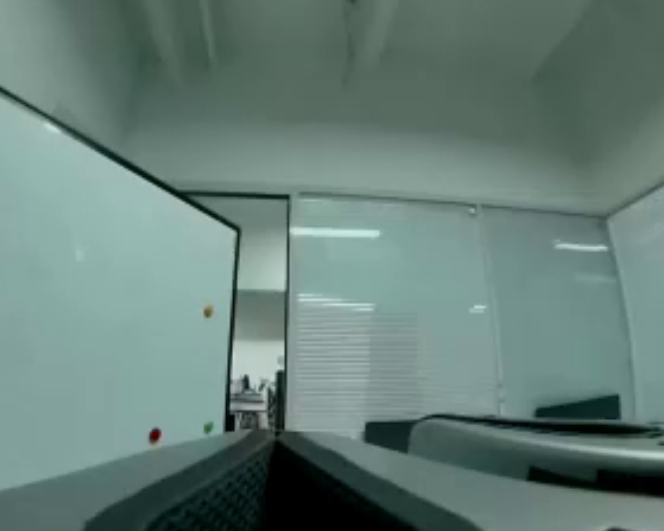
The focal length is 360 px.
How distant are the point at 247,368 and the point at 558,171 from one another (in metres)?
2.715

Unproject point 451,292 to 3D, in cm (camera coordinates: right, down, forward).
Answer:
(73.9, 16.8, 220.5)

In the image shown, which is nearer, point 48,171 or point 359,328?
point 48,171

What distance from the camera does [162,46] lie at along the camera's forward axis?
1969mm

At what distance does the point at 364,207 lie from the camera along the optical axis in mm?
2259

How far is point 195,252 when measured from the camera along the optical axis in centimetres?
89.0

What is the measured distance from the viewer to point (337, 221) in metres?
2.203

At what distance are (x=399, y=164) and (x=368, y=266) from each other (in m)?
0.739

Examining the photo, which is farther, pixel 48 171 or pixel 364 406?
pixel 364 406

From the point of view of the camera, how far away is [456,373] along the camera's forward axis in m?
2.073

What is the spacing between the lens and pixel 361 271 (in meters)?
2.144

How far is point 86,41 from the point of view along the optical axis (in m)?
1.438

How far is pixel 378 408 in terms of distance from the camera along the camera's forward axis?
1.942 meters

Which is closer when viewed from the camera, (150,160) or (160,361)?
(160,361)

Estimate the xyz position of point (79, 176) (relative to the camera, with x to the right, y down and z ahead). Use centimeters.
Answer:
(-49.0, -17.7, 58.1)

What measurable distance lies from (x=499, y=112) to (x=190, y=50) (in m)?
2.414

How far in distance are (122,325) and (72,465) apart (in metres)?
0.292

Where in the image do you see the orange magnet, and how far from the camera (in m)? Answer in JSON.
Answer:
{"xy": [207, 314], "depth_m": 0.903}

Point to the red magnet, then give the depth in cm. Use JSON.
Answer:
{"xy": [155, 432], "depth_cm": 68.8}
